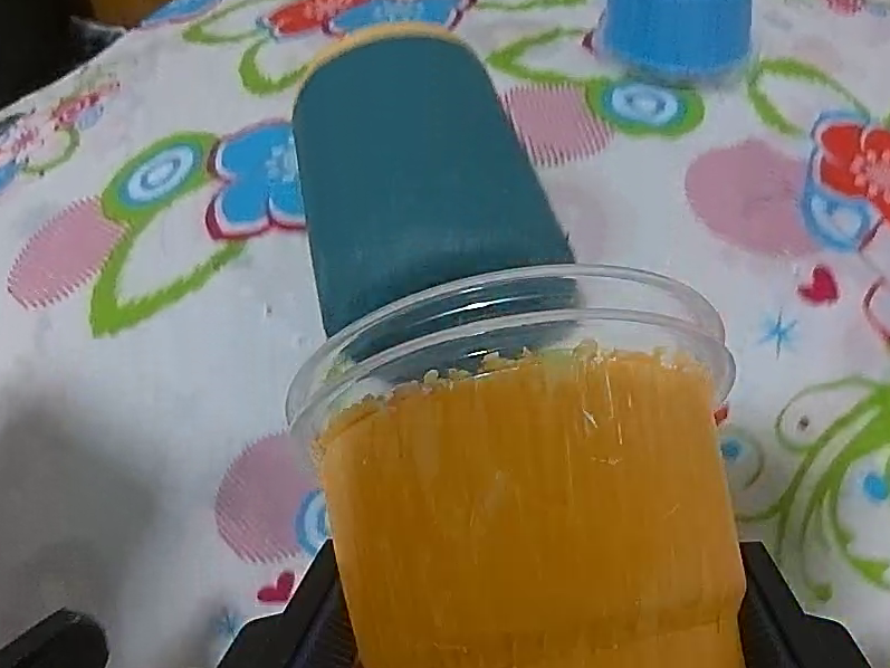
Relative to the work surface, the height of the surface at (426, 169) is 5 centimetres.
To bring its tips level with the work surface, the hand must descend 3 centimetres.
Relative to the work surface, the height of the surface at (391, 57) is 6 centimetres.
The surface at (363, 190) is 5 centimetres above the work surface.
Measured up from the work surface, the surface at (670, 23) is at 3 centimetres.
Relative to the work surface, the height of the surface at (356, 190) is 5 centimetres.
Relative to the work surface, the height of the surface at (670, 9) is 4 centimetres.
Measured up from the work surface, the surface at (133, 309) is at 0 centimetres.
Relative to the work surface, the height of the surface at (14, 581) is 0 centimetres.
